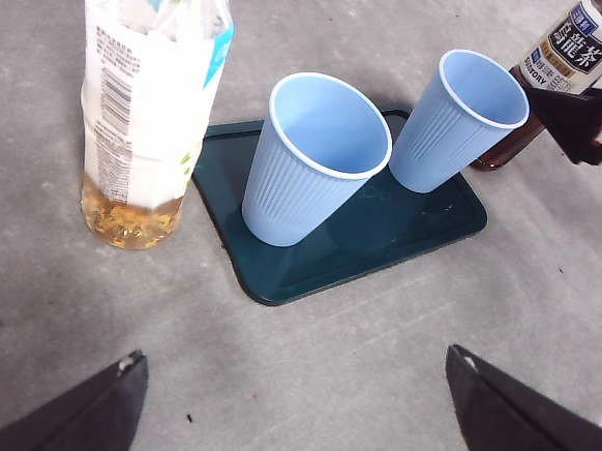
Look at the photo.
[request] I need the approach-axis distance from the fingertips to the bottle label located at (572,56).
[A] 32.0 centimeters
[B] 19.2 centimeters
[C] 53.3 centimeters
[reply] A
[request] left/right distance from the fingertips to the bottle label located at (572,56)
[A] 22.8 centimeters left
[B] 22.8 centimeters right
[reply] B
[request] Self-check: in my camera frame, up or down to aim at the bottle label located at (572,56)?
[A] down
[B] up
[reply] B
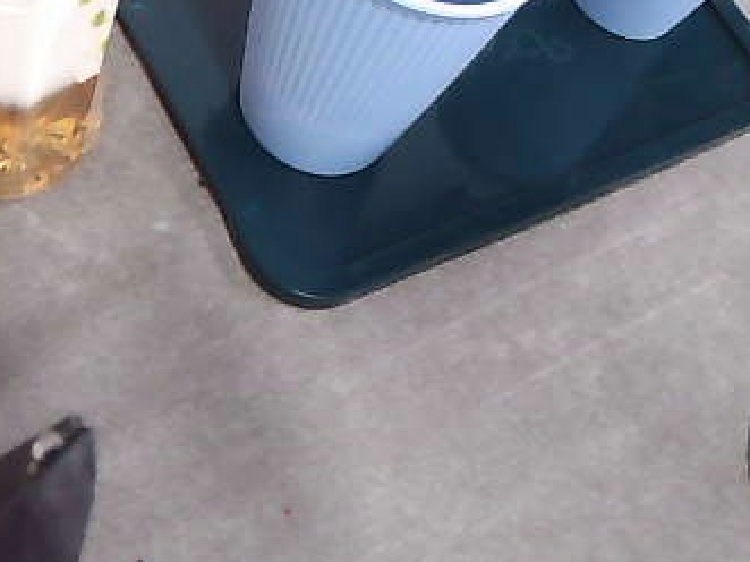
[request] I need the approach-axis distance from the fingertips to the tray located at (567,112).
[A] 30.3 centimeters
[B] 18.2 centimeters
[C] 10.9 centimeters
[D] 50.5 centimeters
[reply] A
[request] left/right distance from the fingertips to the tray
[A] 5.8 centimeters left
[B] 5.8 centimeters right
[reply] B
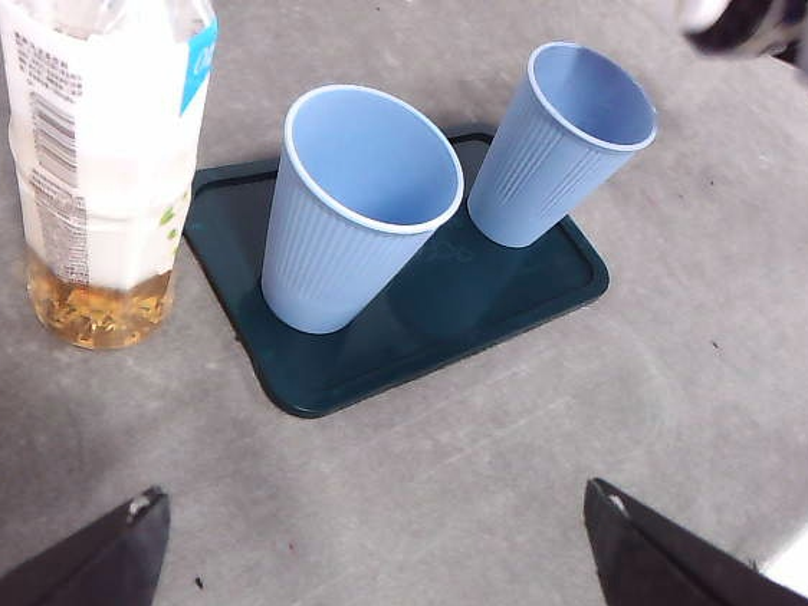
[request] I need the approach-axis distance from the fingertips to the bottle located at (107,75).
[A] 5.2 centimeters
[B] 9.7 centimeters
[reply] B
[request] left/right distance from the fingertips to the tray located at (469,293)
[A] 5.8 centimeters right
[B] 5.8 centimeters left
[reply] A
